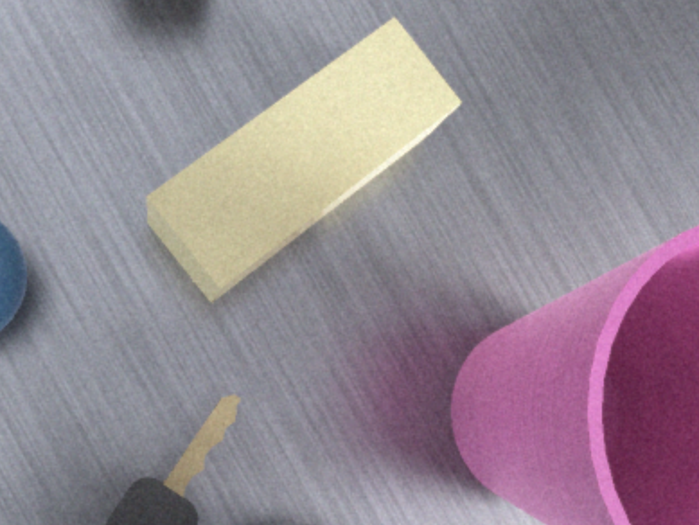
**Question:** Does point (477, 274) fall at a range of less than 0.1 m from the camera?
A. Yes
B. No
**Answer:** B.

**Question:** Say the depth of the cup seen at (698, 421).
A. 0.139 m
B. 0.235 m
C. 0.399 m
**Answer:** B.

**Question:** Work out how far point (27, 518) is from the camera's viewpoint.
A. 0.219 m
B. 0.424 m
C. 1.596 m
D. 0.823 m
**Answer:** A.

**Question:** How much is the distance from the key seen at (166, 502) to the cup seen at (698, 421)?
A. 0.476 m
B. 0.159 m
C. 0.826 m
D. 0.275 m
**Answer:** B.

**Question:** Can you estimate how far point (331, 425) is from the block seen at (299, 159)?
A. 0.020 m
B. 0.084 m
C. 0.041 m
D. 0.010 m
**Answer:** B.

**Question:** depth check: point (543, 407) vs the block seen at (299, 159), which is farther
A. the block seen at (299, 159)
B. point (543, 407)
**Answer:** A.

**Question:** Give me the depth of the key seen at (166, 502).
A. 0.048 m
B. 0.226 m
C. 0.104 m
**Answer:** B.

